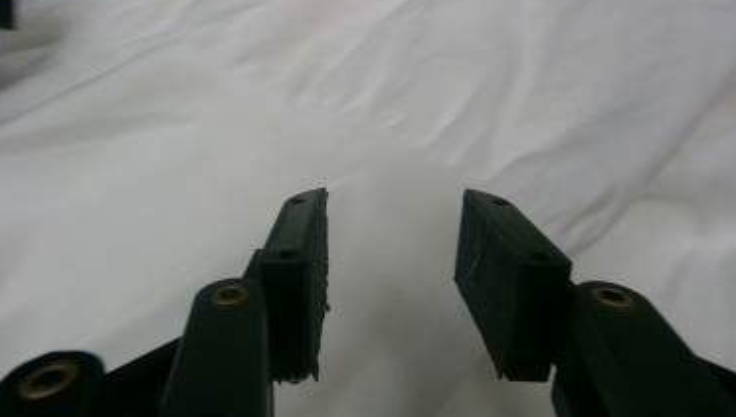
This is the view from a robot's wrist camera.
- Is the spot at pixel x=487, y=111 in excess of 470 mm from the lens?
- no
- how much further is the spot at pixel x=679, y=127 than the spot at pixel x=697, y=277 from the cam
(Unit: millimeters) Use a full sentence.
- In this image, the spot at pixel x=679, y=127 is behind the spot at pixel x=697, y=277 by roughly 44 mm.
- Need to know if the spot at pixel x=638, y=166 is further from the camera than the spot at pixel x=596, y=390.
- yes
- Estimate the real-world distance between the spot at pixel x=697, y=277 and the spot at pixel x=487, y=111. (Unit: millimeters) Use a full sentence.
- Measured in 3D, the distance from the spot at pixel x=697, y=277 to the spot at pixel x=487, y=111 is 114 mm.
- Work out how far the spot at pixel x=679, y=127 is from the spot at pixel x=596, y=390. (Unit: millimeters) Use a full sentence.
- The actual distance between the spot at pixel x=679, y=127 and the spot at pixel x=596, y=390 is close to 193 mm.
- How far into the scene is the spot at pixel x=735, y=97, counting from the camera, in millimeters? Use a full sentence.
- The z-distance from the camera to the spot at pixel x=735, y=97 is 217 mm.
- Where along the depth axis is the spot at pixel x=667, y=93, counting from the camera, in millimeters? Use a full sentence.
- The depth of the spot at pixel x=667, y=93 is 221 mm.
